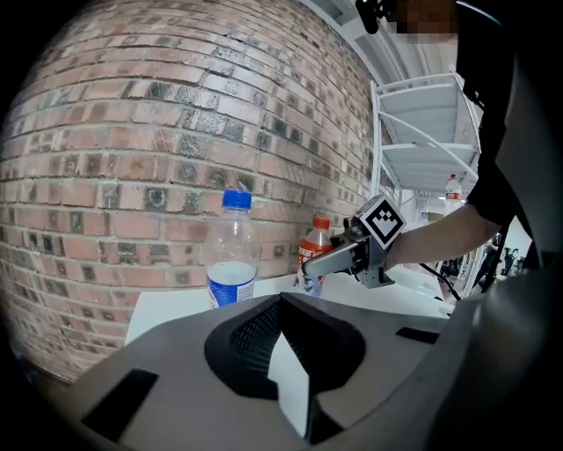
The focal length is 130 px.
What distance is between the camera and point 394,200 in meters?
1.197

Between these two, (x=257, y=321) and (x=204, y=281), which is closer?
(x=257, y=321)

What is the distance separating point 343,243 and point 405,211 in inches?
63.01

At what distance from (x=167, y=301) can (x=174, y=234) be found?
0.154 metres

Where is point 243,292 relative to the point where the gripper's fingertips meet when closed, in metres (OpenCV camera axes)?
(-0.052, 0.026, 0.029)

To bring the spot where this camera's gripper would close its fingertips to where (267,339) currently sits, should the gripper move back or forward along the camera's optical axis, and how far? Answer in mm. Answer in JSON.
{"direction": "back", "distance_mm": 35}

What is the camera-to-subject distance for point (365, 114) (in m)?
0.606

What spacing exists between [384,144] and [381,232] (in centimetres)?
118.3

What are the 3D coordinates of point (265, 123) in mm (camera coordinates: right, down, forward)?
(-45, -270, 309)

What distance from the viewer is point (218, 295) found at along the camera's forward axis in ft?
0.430

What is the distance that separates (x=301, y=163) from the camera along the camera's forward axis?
400 millimetres

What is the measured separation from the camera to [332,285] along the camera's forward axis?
445 millimetres

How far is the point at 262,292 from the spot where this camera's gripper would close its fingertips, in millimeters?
284

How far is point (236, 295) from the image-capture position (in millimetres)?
134

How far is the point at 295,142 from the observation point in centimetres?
37.2

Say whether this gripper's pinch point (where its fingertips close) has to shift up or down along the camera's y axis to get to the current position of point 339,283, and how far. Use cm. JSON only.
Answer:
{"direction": "down", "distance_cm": 17.6}

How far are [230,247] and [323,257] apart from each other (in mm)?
140

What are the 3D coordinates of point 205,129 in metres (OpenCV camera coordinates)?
(-0.170, -0.209, 0.237)

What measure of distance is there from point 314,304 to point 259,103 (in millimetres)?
441

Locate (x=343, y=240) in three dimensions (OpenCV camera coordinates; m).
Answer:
(0.114, 0.032, 0.232)

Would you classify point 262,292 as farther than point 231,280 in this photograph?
Yes

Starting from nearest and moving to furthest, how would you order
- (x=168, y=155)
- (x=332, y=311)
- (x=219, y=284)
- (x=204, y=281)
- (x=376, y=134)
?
1. (x=332, y=311)
2. (x=219, y=284)
3. (x=168, y=155)
4. (x=204, y=281)
5. (x=376, y=134)

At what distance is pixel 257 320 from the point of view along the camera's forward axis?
0.067 metres

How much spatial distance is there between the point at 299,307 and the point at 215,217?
0.912 ft

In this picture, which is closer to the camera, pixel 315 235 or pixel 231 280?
pixel 231 280

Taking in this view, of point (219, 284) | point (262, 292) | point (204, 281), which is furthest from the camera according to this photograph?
point (262, 292)

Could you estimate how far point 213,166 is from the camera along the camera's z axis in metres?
0.266
